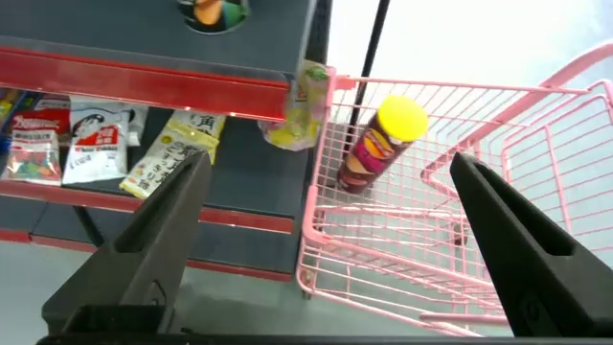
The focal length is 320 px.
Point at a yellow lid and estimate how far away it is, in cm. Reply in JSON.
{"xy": [403, 116], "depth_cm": 40.0}
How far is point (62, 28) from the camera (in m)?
0.290
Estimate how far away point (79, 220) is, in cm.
103.7
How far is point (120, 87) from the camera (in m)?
0.298
